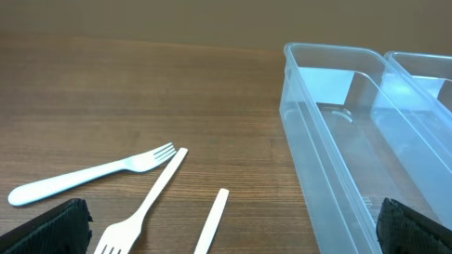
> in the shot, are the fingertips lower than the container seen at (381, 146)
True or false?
True.
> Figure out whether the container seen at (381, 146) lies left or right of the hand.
Right.
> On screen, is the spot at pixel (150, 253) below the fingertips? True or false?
True.
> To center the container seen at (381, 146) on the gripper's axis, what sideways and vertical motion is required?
Right: 0.194 metres, down: 0.149 metres.
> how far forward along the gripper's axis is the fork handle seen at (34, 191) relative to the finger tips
0.147 metres.
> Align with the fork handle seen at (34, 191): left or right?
Left.
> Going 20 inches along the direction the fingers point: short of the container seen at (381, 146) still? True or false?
False.
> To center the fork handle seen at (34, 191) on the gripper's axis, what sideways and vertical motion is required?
Left: 0.188 metres, down: 0.123 metres.
